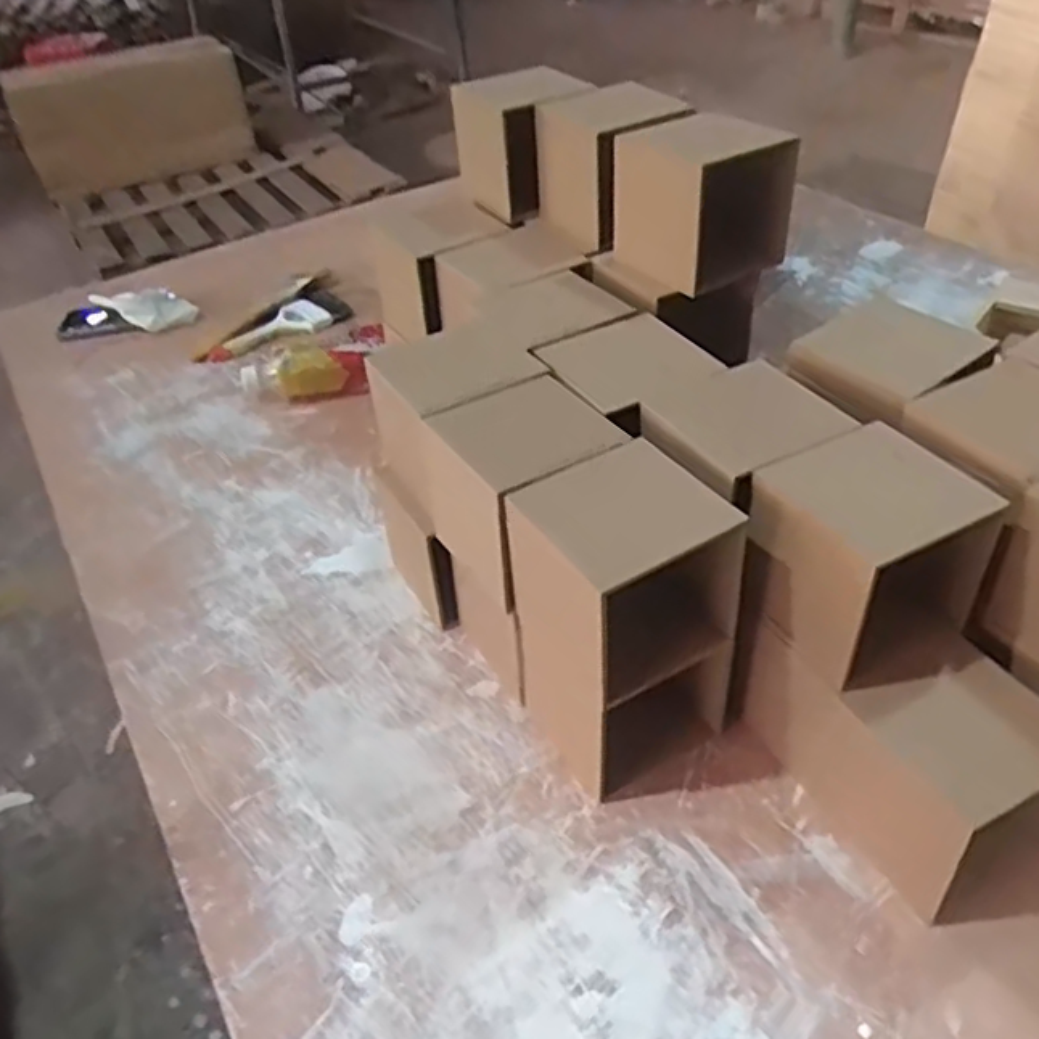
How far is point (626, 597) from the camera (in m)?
0.591
